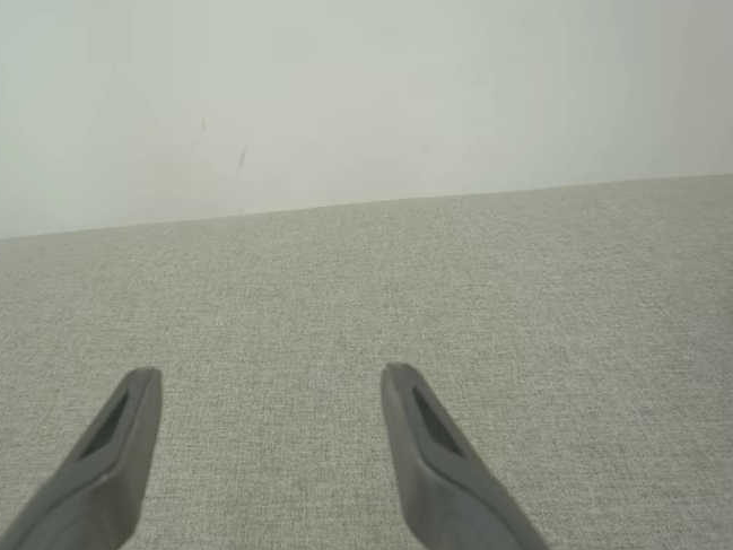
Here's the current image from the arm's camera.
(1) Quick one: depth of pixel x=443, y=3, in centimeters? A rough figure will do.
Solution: Along the camera's viewing axis, pixel x=443, y=3 is 55 centimeters out.
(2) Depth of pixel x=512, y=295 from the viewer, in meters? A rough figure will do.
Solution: The range from the camera to pixel x=512, y=295 is 0.29 meters.
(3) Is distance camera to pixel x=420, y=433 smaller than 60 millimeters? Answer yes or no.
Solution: no
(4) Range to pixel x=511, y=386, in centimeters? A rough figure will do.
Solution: The camera sees pixel x=511, y=386 at a depth of 23 centimeters.
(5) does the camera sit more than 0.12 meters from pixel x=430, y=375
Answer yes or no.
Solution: yes
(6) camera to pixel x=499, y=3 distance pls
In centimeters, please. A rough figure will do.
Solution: The distance between the lens and pixel x=499, y=3 is 55 centimeters.
